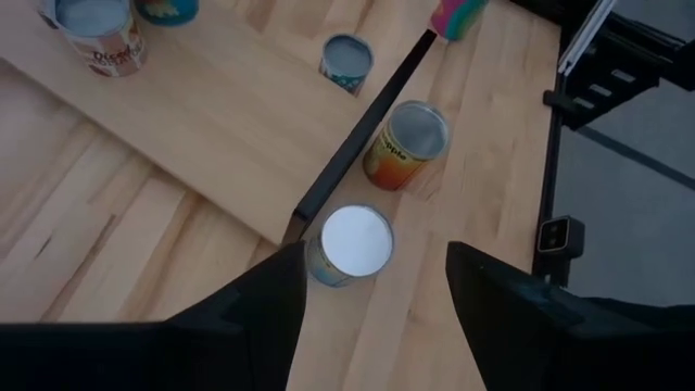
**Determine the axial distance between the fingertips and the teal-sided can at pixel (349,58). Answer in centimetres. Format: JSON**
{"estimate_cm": 36.9}

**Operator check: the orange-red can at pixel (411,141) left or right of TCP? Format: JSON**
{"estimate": "right"}

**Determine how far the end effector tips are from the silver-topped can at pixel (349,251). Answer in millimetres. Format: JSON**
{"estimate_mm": 202}

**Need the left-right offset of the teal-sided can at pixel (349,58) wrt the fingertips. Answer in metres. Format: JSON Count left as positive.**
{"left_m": 0.013}

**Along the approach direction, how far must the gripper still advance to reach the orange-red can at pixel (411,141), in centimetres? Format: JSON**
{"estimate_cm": 26.3}

